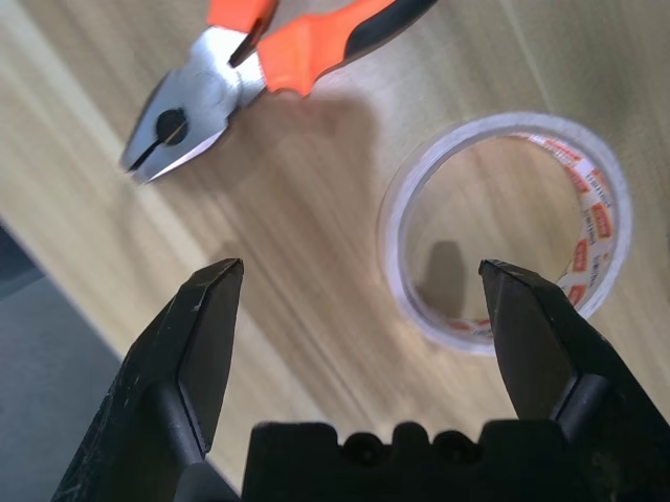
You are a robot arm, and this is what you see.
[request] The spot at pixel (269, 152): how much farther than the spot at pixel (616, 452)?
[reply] 7.1 cm, approximately.
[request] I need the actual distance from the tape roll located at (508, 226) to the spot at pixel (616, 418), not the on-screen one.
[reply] About 9.1 cm.
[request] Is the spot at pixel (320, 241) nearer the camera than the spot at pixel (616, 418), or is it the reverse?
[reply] The spot at pixel (616, 418) is nearer.
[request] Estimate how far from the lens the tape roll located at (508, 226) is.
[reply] Somewhere near 15.4 cm.
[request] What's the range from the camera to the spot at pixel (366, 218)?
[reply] 15.0 cm or so.
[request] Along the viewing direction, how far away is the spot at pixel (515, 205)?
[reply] I'd say 15.2 cm.
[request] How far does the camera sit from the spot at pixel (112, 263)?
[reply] Approximately 15.0 cm.
